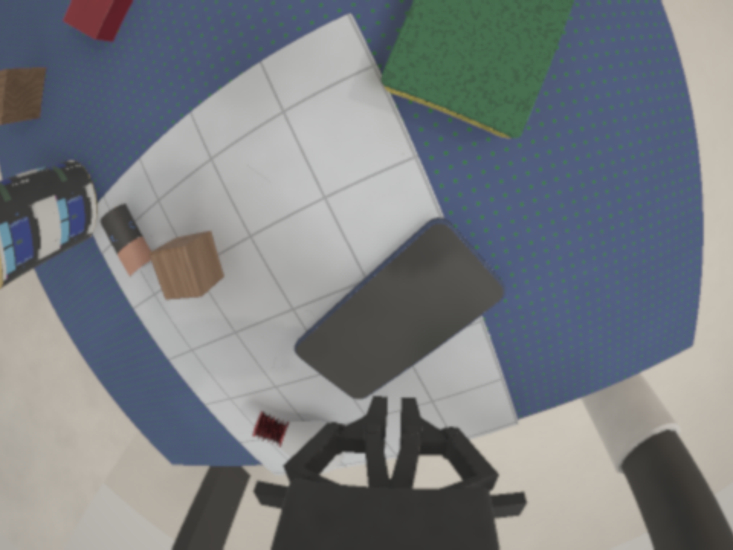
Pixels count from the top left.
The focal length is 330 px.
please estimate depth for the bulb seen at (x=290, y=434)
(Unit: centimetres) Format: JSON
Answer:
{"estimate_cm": 24.5}
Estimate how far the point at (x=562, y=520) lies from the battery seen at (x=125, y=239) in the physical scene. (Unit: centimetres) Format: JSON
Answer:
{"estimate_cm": 294.5}
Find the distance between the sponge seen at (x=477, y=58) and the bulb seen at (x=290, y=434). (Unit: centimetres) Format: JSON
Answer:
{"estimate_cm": 28.2}
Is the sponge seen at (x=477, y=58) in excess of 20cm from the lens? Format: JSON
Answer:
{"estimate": false}
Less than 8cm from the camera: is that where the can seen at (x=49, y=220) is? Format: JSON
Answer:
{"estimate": false}
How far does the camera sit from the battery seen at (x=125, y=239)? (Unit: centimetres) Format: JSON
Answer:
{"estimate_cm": 20.2}
